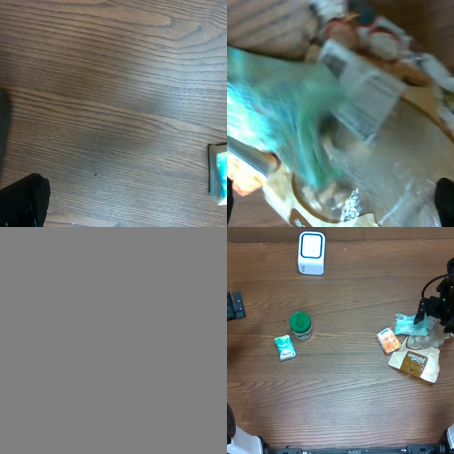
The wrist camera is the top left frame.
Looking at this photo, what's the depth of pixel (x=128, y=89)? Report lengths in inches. Estimated at 10.3 in.
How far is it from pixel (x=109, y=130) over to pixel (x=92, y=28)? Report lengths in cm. Around 12.9 cm.
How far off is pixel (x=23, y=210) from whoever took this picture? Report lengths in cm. Estimated at 8.5 cm.
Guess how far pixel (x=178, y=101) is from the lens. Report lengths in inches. Estimated at 10.1 in.
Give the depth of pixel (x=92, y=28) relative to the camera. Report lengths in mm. Depth: 257 mm.
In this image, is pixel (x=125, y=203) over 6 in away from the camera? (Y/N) Y
